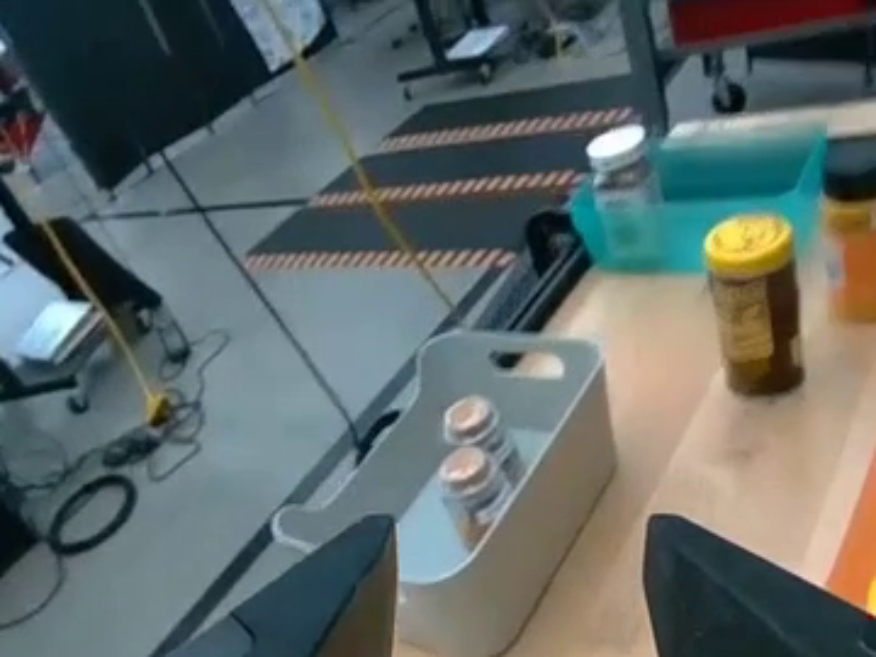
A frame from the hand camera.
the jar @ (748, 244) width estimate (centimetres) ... 4.7
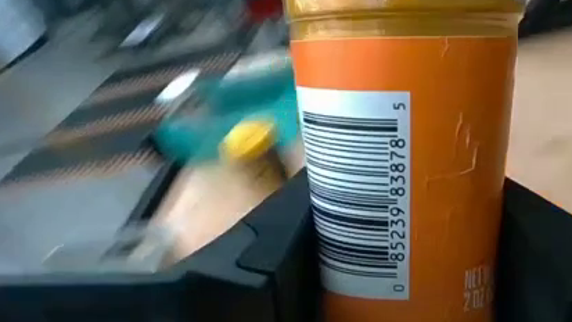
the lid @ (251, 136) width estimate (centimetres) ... 5.0
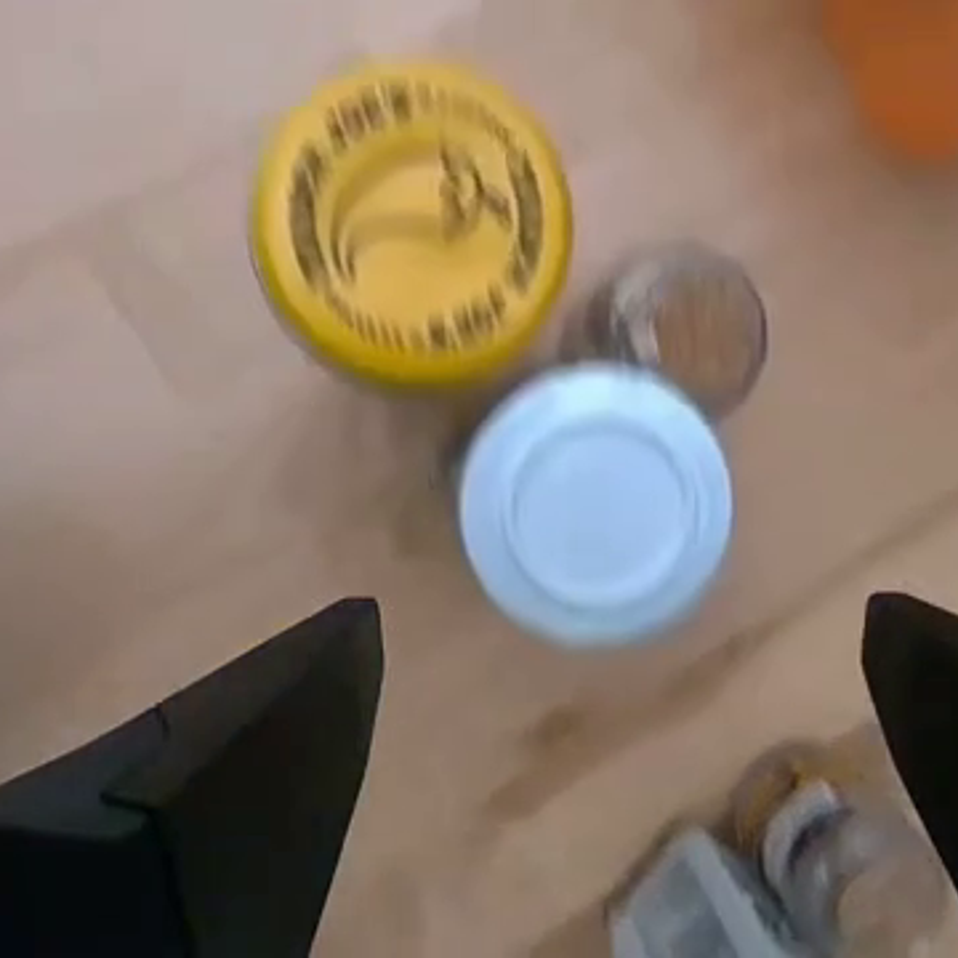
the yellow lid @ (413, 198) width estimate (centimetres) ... 4.7
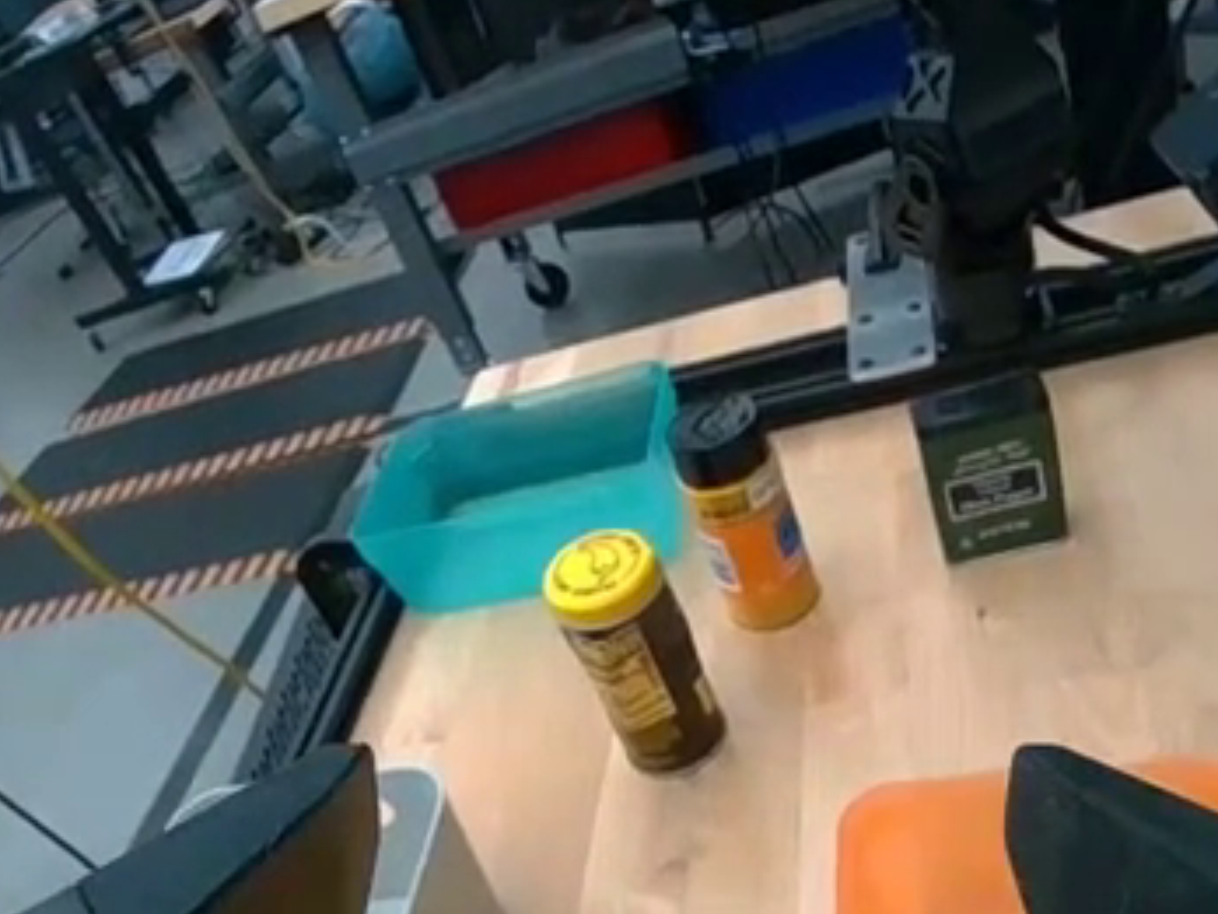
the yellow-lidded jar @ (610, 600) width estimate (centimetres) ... 4.5
